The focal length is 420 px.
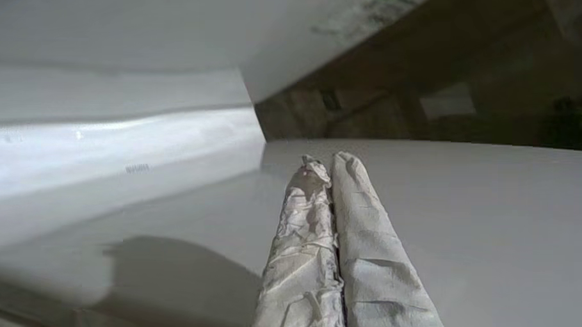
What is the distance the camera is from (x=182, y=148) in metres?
0.431

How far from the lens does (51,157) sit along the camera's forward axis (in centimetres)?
33.6

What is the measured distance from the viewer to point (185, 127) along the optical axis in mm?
446

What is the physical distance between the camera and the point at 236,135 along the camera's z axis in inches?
19.43

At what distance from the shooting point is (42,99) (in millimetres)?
311
